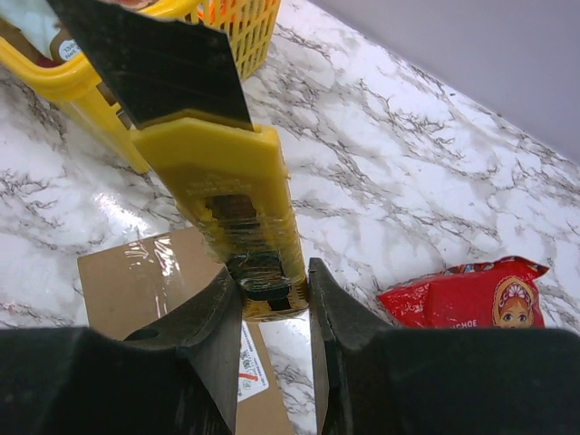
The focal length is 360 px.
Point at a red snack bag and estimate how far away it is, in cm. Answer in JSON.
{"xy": [480, 294], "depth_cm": 40.2}
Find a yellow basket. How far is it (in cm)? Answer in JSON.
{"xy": [69, 83], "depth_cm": 23.6}
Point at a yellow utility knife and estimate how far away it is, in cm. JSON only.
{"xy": [169, 72], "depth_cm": 4.7}
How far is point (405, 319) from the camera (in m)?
0.404
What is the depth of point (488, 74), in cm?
52.9
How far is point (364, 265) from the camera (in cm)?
46.9
